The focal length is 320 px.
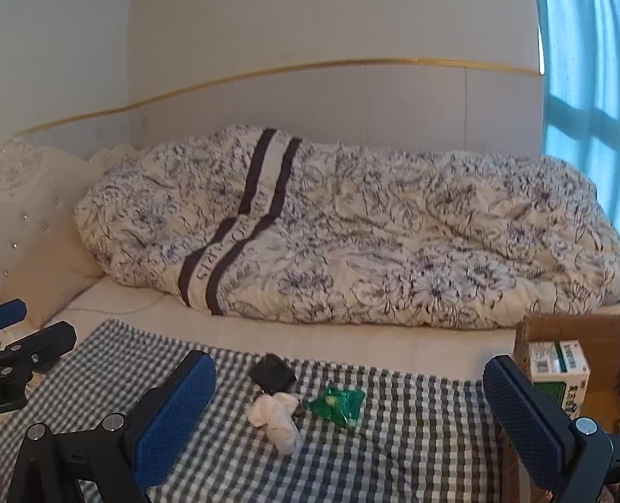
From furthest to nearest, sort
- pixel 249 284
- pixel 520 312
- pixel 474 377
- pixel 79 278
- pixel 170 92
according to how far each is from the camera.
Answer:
pixel 170 92, pixel 79 278, pixel 249 284, pixel 520 312, pixel 474 377

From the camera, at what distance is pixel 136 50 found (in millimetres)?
1396

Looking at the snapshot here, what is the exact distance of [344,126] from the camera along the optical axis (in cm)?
123.6

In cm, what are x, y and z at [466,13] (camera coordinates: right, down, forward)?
(56.4, -94.2, 89.1)

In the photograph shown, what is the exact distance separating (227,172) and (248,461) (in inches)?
31.25

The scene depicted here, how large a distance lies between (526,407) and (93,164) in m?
1.746

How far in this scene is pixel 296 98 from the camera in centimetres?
125.4

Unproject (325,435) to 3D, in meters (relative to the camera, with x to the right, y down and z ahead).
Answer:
(0.015, 0.247, 0.384)

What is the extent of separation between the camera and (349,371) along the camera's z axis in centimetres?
48.2

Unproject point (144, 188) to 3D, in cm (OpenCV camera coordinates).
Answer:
(-53.5, -20.2, 92.7)

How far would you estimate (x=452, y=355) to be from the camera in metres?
0.487

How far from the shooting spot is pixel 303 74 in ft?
3.946

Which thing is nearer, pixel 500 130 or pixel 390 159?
pixel 390 159

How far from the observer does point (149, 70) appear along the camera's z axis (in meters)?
1.423

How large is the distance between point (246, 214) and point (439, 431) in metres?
0.737

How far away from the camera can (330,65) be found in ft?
3.787

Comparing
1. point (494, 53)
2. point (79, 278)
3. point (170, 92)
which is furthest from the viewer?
point (170, 92)

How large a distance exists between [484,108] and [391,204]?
0.656m

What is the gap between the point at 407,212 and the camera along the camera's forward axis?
0.810 m

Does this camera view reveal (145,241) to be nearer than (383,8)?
Yes

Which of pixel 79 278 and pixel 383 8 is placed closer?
pixel 79 278

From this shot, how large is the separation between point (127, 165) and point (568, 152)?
1.775 m

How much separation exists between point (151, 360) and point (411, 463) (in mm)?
490
